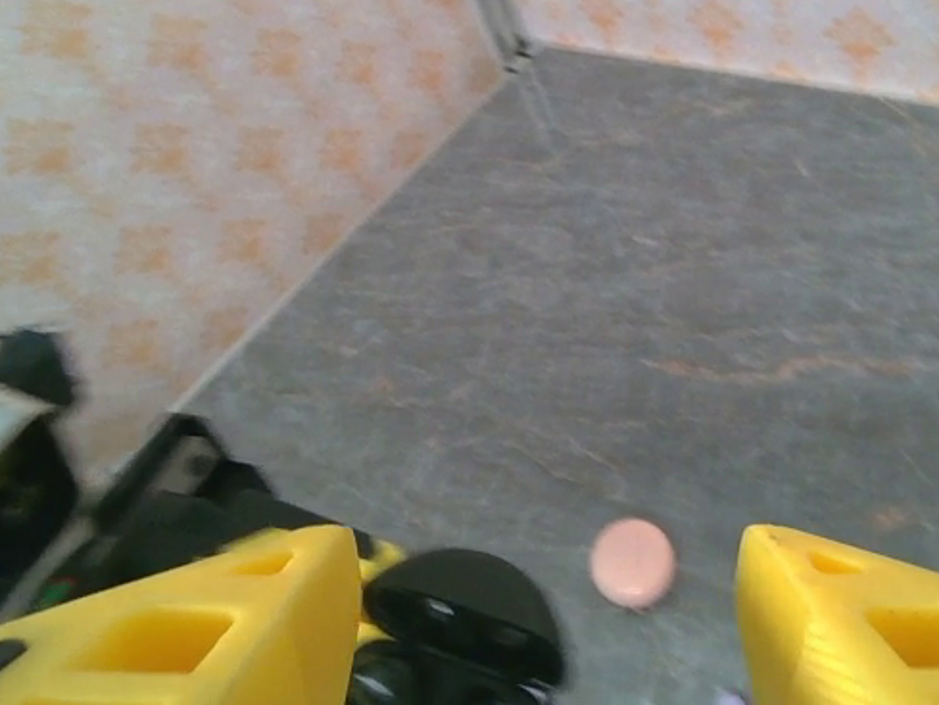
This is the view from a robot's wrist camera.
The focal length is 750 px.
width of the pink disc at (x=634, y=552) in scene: 4.9 cm.
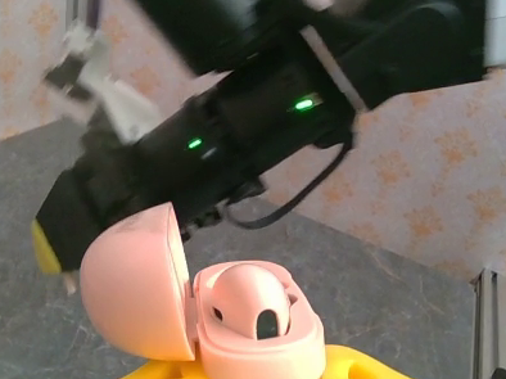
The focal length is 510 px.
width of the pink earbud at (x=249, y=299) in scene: 1.3 cm.
